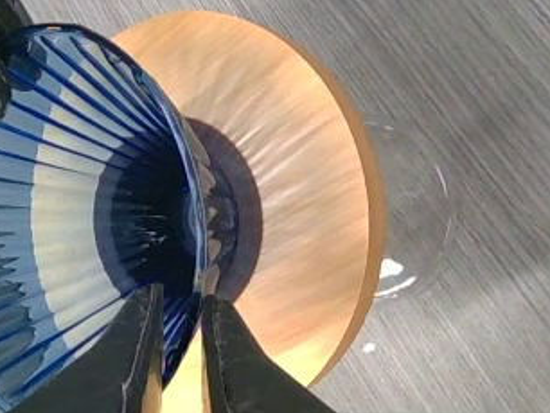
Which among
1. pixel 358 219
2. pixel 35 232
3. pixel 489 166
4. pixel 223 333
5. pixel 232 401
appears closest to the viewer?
pixel 232 401

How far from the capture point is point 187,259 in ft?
0.721

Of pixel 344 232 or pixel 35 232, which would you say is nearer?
pixel 344 232

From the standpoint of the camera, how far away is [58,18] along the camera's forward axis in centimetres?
41.9

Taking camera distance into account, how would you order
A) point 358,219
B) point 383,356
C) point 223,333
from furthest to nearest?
point 383,356, point 358,219, point 223,333

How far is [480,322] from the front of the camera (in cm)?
30.4

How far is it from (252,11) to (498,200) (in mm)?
149

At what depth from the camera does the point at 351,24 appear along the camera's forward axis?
0.327 meters

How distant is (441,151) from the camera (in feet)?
1.016

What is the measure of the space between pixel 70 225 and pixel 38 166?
22 mm

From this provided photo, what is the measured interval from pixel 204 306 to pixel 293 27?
23.2 cm

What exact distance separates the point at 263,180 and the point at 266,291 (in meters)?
0.029

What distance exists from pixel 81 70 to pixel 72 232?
60 mm

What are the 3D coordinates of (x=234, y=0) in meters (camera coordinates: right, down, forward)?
(-0.021, -0.104, 0.357)

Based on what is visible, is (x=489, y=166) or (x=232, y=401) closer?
(x=232, y=401)

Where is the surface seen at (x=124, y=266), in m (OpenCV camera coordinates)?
(-0.047, 0.019, 0.214)

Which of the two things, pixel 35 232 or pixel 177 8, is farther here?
pixel 177 8

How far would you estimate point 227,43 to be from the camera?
0.190 meters

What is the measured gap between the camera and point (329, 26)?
33.3 cm

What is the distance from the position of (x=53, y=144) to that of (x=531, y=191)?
19.1 centimetres

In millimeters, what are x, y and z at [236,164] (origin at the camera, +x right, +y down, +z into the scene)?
(-11, -11, 190)

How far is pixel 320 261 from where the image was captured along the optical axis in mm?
178

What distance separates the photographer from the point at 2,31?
0.518 feet
